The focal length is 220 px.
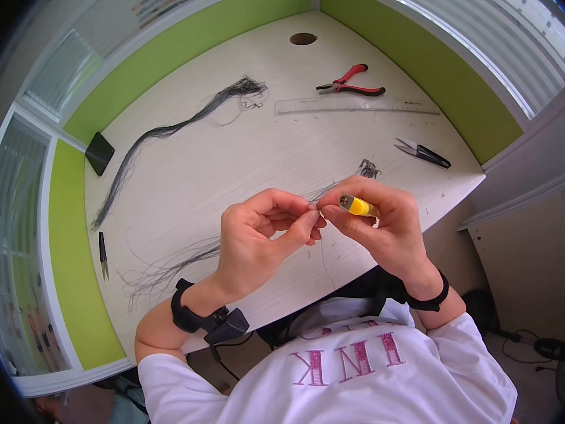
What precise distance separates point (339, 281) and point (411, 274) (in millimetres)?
116

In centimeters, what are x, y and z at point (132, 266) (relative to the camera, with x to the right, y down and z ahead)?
(-28.5, 10.3, 32.8)

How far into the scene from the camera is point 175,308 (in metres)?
0.214

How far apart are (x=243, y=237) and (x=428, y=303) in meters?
0.240

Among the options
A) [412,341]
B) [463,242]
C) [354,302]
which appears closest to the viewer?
[412,341]

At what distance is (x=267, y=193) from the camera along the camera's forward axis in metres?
0.183

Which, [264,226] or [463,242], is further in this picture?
[463,242]

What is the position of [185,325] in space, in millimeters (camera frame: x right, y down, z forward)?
(-116, 133, 211)

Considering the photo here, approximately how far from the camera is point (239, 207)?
0.586 ft

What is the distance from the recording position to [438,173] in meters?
0.276

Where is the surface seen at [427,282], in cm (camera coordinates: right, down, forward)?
(14.4, 7.2, 17.4)

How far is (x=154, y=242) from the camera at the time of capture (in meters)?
0.327

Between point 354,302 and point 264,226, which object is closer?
point 264,226

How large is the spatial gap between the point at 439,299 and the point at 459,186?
0.626 ft

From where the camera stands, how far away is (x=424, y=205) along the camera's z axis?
273mm

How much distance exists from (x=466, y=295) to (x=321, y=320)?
1357 mm

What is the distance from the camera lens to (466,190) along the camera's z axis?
264mm

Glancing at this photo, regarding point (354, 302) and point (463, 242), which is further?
point (463, 242)

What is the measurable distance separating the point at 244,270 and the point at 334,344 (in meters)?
0.163

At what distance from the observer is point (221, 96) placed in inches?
14.35

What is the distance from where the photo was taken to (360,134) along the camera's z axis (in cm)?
31.0

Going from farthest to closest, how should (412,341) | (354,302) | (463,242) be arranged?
(463,242), (354,302), (412,341)

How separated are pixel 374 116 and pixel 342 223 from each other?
0.792 feet
